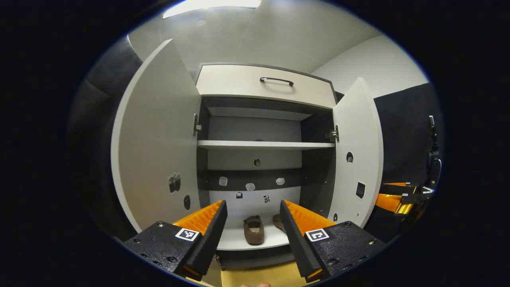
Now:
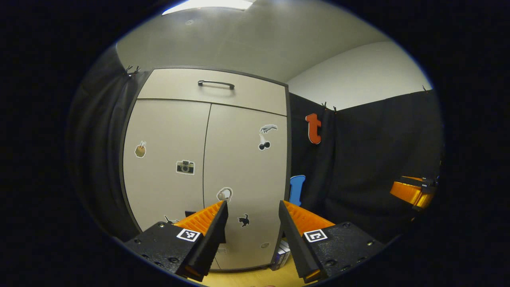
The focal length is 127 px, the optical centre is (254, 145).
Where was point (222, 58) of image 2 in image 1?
[242, 55]
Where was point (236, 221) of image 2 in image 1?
hidden
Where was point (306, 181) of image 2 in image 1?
hidden
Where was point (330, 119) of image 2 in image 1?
hidden
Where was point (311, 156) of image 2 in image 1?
hidden
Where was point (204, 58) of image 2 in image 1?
[223, 56]
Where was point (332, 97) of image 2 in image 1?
hidden
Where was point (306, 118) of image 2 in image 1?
hidden
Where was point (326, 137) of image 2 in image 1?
hidden
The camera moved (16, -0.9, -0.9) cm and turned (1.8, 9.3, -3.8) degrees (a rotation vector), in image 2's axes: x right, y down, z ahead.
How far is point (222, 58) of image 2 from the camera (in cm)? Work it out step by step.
Same point in image 1: (242, 55)
Lens distortion: too large to triangulate
Depth ≈ 145.9 cm
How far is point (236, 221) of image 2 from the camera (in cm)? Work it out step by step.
Same point in image 1: hidden, so can't triangulate
Depth ≈ 32.8 cm
